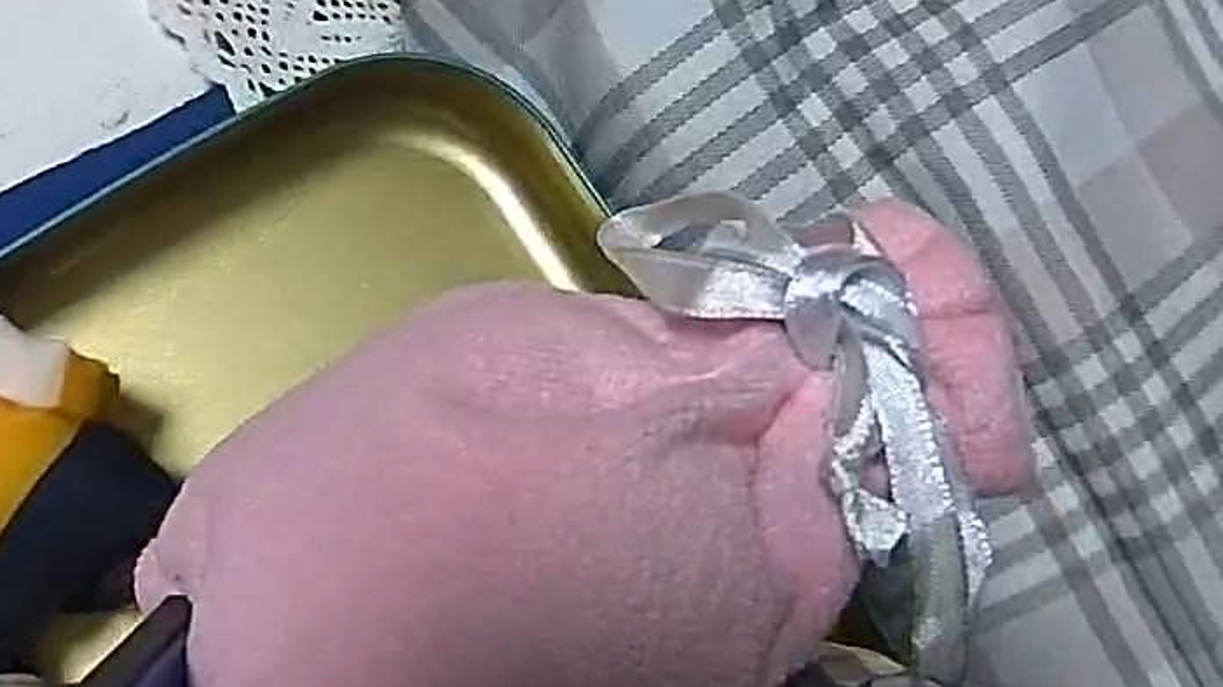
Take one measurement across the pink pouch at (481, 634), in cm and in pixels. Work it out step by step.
Real size ≈ 5.8 cm
Edge pixels: (191, 634), (822, 634)
Apparent size = 822 - 191 = 631 px
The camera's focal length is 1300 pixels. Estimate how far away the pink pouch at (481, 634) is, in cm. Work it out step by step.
Distance = focal length · real size / apparent size = 1300 · 5.8 / 631 = 11.9 cm
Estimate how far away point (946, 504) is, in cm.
11.4
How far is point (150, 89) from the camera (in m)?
0.306
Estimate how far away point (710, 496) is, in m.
0.113
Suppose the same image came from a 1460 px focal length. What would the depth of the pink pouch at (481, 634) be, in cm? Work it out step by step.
Distance = focal length · real size / apparent size = 1460 · 5.8 / 631 = 13.4 cm
